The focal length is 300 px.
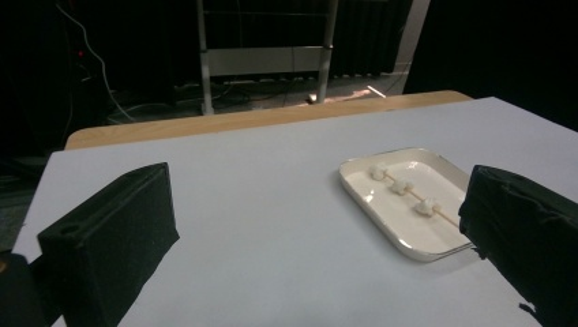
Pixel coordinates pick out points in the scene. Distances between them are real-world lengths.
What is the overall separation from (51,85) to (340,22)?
1.74 m

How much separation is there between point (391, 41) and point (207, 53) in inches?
57.54

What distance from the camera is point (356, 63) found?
90.64 inches

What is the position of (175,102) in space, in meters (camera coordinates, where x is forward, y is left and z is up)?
(1.645, 0.635, 0.340)

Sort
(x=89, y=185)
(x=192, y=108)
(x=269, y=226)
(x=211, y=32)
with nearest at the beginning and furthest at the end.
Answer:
(x=269, y=226) → (x=89, y=185) → (x=211, y=32) → (x=192, y=108)

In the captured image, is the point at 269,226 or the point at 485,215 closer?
the point at 485,215

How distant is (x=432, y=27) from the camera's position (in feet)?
4.59

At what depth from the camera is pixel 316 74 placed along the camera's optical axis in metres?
1.97

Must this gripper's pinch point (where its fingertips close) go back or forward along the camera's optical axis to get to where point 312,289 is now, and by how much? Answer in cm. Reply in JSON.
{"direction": "forward", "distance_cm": 12.3}

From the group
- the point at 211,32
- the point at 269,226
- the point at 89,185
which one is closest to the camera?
the point at 269,226

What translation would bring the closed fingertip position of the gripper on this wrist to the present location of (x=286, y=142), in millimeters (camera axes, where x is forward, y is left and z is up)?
(306, 13, 38)

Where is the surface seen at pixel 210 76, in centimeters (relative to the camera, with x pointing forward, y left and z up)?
(200.1, 53.1, 58.9)

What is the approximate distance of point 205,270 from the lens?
0.24 meters

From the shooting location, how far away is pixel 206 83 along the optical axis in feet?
5.47

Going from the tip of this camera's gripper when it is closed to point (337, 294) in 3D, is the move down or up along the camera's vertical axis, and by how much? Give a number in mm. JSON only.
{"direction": "down", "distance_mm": 97}

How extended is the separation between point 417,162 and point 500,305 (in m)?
0.20

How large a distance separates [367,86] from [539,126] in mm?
1941

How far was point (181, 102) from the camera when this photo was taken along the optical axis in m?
1.91

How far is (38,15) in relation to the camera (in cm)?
103.8

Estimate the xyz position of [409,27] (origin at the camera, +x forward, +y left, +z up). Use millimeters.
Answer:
(2332, -955, 1079)

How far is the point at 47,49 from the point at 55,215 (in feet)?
3.81

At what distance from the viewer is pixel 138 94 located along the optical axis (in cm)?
166.9

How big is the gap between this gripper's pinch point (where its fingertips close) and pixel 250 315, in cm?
15.0

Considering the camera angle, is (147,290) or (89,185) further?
(89,185)

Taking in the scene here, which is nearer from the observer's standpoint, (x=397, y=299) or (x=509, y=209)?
(x=509, y=209)

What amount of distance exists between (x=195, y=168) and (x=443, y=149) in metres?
0.35

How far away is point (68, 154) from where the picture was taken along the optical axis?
1.174ft
